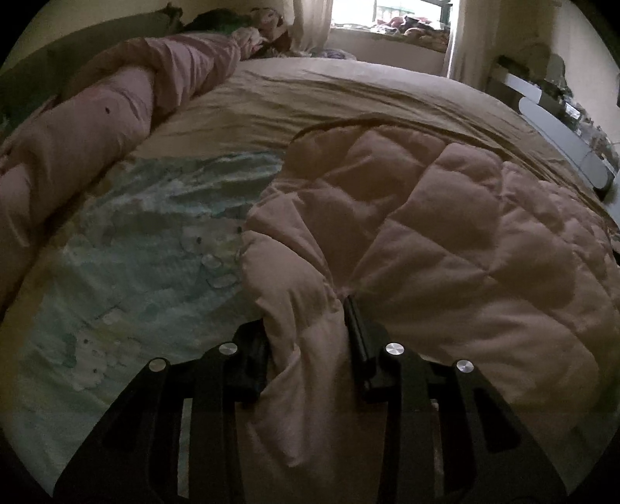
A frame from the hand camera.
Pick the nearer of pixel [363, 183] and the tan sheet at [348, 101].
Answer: Checking pixel [363, 183] against the tan sheet at [348, 101], the one with less depth is pixel [363, 183].
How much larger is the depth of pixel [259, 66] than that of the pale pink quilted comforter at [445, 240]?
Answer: From the camera, pixel [259, 66] is more distant than the pale pink quilted comforter at [445, 240] by 79.6 cm.
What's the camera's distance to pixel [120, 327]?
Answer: Along the camera's viewing axis, pixel [120, 327] is 17.8 cm out.
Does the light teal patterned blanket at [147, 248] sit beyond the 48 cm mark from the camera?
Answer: No.
